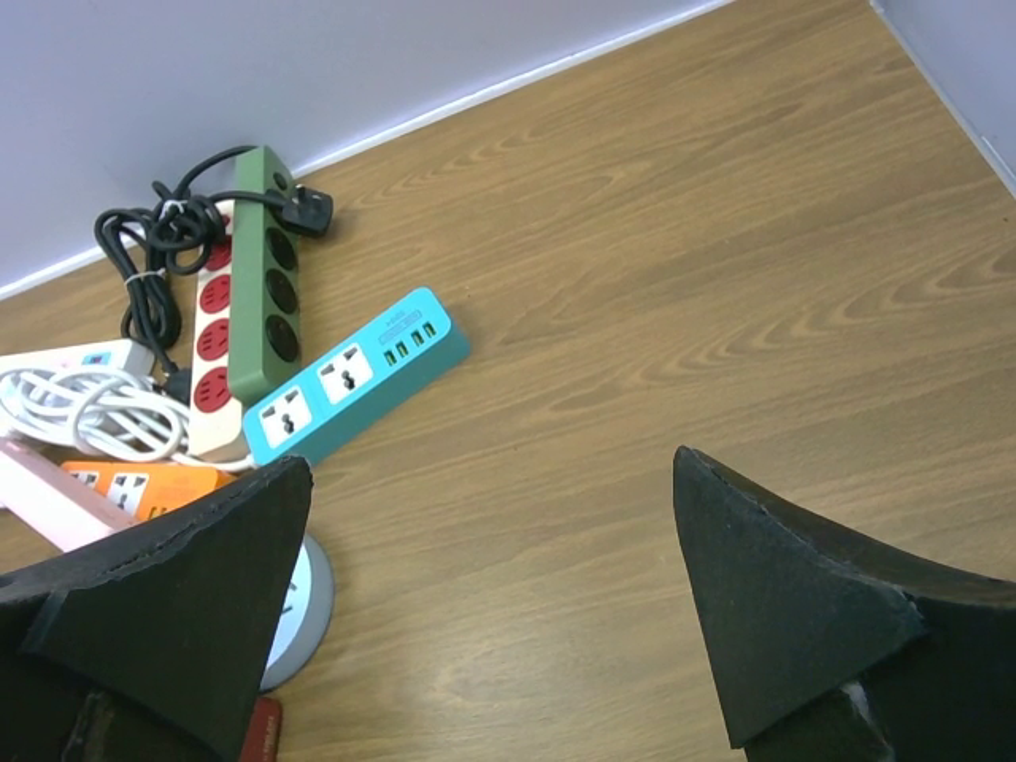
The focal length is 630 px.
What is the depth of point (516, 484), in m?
0.371
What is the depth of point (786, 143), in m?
0.415
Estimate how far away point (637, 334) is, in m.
0.388
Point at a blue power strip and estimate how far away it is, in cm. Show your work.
Pixel: (410, 342)
Edge pixels: (253, 456), (449, 317)
Size in the image = √((449 − 253)² + (456 − 317)²) = 240 px
Real size ≈ 15.6 cm
Depth = focal length × real size ÷ size in the image = 630 × 15.6 ÷ 240 = 41.0 cm
